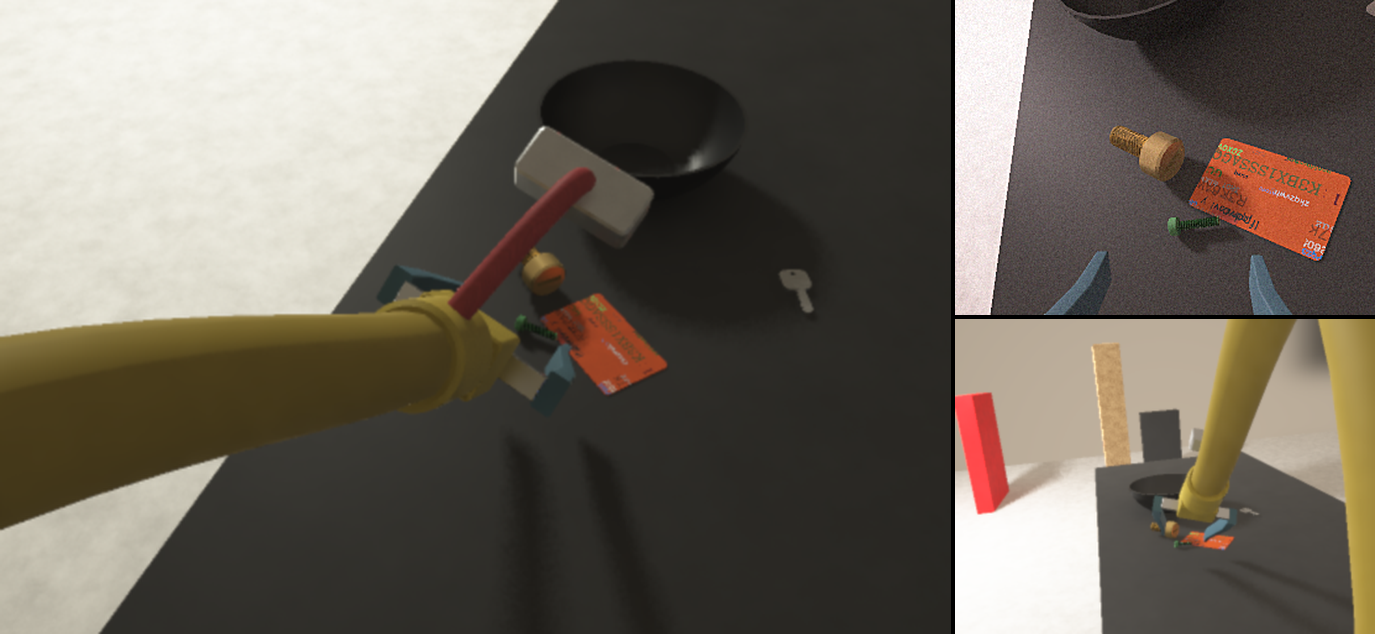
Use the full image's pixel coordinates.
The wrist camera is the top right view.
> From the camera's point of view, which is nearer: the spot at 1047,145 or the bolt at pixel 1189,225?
The bolt at pixel 1189,225
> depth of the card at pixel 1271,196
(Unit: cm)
18.2 centimetres
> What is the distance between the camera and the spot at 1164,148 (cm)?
19.2 centimetres
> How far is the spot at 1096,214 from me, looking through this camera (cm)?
22.3 centimetres
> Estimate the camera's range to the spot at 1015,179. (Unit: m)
0.267 metres
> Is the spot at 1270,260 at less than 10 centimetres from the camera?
Nope
